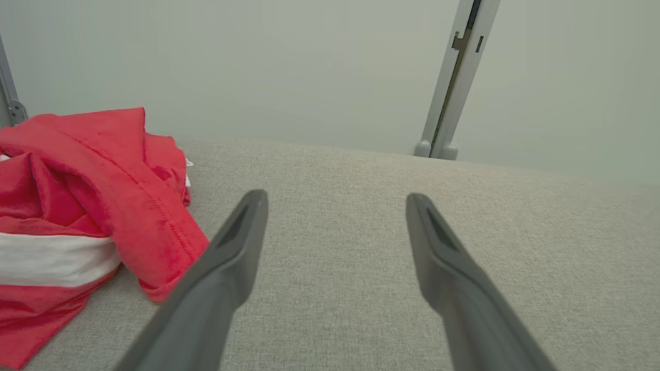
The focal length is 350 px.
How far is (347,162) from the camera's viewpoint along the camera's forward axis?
0.443 meters

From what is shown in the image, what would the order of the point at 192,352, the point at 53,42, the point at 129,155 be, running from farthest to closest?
1. the point at 53,42
2. the point at 129,155
3. the point at 192,352

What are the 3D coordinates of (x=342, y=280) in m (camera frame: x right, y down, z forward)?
(0.010, 0.074, 0.272)

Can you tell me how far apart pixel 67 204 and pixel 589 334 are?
0.386m

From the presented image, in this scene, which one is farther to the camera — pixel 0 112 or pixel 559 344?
pixel 0 112

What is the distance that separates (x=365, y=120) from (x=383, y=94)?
0.075 m

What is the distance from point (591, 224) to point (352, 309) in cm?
31.4

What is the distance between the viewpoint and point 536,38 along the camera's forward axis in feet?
2.476

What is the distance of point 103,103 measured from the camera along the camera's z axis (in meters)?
0.792

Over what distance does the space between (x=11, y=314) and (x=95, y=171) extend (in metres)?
0.098

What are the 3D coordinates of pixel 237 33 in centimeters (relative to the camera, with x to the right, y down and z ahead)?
(-19.5, -32.3, 73.4)

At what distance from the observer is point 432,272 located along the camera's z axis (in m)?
0.083

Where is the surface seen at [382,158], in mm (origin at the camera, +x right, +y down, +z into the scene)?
(71, -37, 473)

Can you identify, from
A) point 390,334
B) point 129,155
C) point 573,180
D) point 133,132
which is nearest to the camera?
point 390,334

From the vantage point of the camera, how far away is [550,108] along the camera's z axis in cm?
83.7

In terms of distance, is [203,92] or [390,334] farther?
[203,92]

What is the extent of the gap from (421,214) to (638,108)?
3.490 feet

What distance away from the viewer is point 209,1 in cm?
69.8

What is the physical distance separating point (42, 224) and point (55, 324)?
0.067 meters

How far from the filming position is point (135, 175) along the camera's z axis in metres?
0.268

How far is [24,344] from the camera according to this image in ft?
0.635

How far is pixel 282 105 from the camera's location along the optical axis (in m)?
0.820
